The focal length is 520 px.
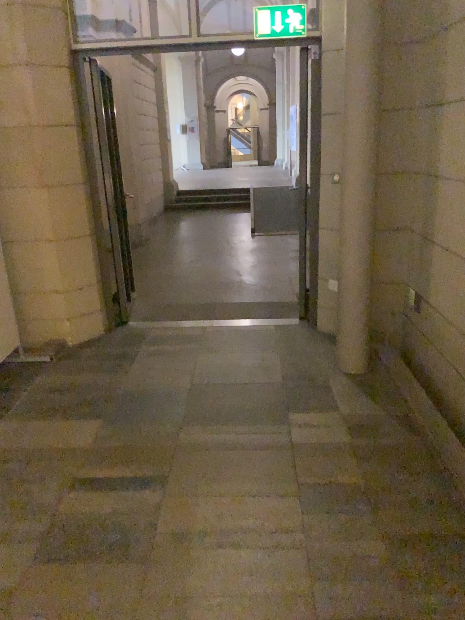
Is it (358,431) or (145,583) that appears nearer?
(145,583)

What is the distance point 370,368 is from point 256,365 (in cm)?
77

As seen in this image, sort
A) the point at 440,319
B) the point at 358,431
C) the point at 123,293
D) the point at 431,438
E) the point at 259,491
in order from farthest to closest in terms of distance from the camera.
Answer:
the point at 123,293 → the point at 440,319 → the point at 358,431 → the point at 431,438 → the point at 259,491

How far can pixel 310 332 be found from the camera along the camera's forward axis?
412 centimetres

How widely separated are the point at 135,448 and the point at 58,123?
238 cm

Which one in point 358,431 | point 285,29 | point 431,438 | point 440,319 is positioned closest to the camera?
point 431,438

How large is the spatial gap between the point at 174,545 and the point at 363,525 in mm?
757

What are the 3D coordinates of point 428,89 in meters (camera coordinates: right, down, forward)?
(1.19, -1.29, 3.11)

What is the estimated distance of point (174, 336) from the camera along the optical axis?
4.14 metres

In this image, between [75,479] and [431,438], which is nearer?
[75,479]

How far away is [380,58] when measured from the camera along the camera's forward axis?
341cm

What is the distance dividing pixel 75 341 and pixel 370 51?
289 cm

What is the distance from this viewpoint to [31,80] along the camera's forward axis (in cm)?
355

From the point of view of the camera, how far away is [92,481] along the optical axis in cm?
240

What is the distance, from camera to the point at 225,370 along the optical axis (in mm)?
3523

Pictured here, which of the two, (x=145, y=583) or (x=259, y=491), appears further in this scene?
(x=259, y=491)

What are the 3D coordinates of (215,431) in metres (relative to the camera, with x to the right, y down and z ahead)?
(-0.09, 0.69, 2.80)

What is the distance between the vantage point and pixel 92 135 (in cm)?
394

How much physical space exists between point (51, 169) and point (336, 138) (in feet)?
6.72

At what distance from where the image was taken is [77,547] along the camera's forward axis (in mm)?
2014

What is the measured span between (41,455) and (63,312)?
1588mm

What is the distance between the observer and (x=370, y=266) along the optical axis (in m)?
3.88

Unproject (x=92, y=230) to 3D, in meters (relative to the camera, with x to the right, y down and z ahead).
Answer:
(-1.10, -0.57, 4.05)
